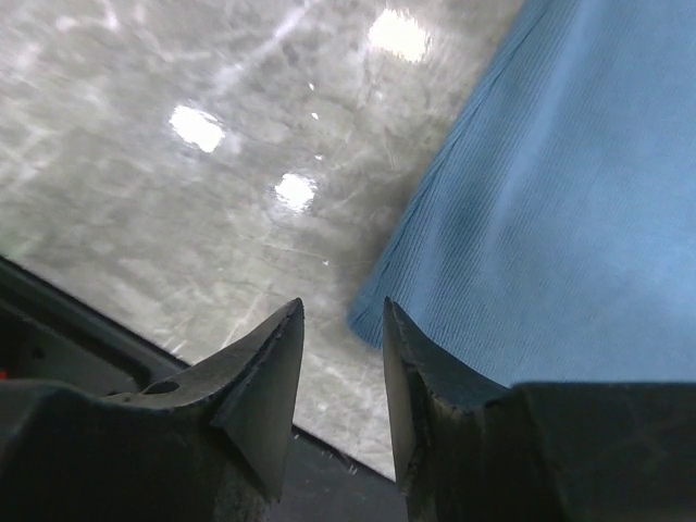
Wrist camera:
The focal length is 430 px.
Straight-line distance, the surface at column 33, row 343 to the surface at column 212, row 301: 8.8 cm.
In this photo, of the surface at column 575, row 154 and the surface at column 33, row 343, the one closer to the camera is the surface at column 575, row 154.
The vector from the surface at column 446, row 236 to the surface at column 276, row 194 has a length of 7.2 cm.
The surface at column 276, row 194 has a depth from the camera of 17.8 cm.
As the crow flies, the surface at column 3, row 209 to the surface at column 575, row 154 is 24.4 cm.
